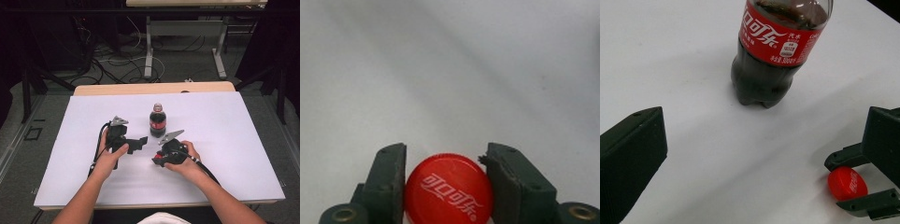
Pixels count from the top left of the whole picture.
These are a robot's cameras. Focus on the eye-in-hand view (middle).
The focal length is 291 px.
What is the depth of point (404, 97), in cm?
13.8
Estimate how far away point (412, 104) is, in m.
0.14
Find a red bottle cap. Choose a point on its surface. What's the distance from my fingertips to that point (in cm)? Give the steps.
Where the fingertips would meet: at (443, 167), depth ≈ 11.2 cm
Red bottle cap: at (447, 198), depth ≈ 8.0 cm
Forward = object depth − fingertip depth = 8.0 − 11.2 = -3.2 cm
Right of the fingertips ≈ -0.2 cm
Down from the fingertips ≈ 0.7 cm
Total distance = √(forward² + right² + down²) = √((-3.2)² + (-0.2)² + 0.7²) = 3.3 cm
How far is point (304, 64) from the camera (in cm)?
15.5
